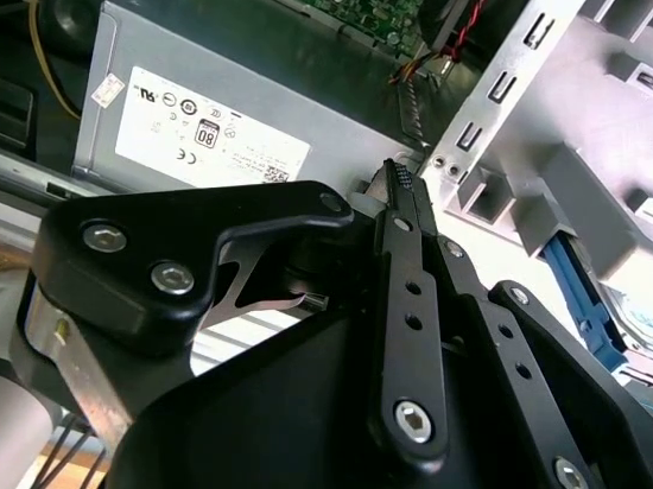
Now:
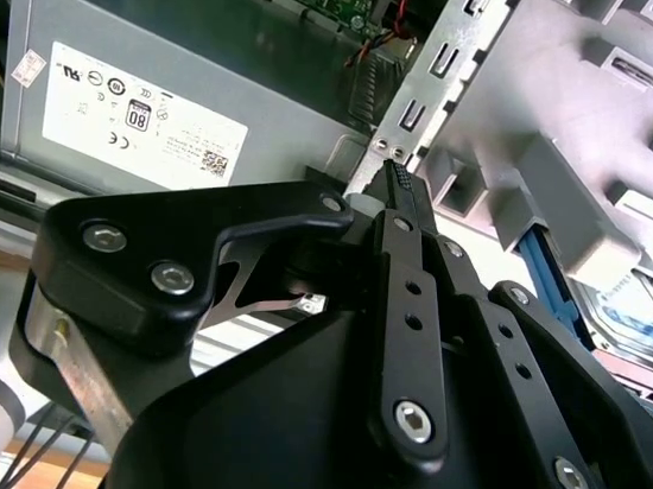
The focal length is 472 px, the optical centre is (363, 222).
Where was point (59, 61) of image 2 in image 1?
[137, 83]
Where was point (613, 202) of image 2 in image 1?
[633, 209]
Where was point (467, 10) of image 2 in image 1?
[526, 41]
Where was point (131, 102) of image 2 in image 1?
[201, 121]
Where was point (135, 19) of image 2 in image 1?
[209, 45]
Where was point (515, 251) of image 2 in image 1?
[540, 256]
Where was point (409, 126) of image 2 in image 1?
[465, 146]
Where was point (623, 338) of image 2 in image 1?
[651, 339]
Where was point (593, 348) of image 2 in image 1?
[624, 349]
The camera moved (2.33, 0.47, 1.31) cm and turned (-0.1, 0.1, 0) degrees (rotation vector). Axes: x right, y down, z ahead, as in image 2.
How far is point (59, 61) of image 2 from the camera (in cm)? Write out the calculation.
Same point in image 1: (137, 83)
Lens distortion: small
Corrected for the turn = (137, 83) rotated by (0.1, -0.1, 0) degrees = (136, 82)
Parallax in x = 136 - 59 = 77 px
Pixels from centre = 136 - 363 = -227 px
Depth = (focal length * move right - pixels from centre * move ahead) / parallax = (472 * 2.33 - (-227) * 1.31) / 77 = (1099.76 - (-297.37)) / 77 = 1397.13 / 77 = 18.1 cm
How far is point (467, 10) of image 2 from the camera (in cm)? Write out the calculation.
Same point in image 1: (526, 41)
Lens distortion: small
Corrected for the turn = (526, 41) rotated by (0.1, -0.1, 0) degrees = (525, 40)
Parallax in x = 525 - 467 = 58 px
Pixels from centre = 525 - 363 = 162 px
Depth = (focal length * move right - pixels from centre * move ahead) / parallax = (472 * 2.33 - 162 * 1.31) / 58 = (1099.76 - 212.22) / 58 = 887.54 / 58 = 15.3 cm
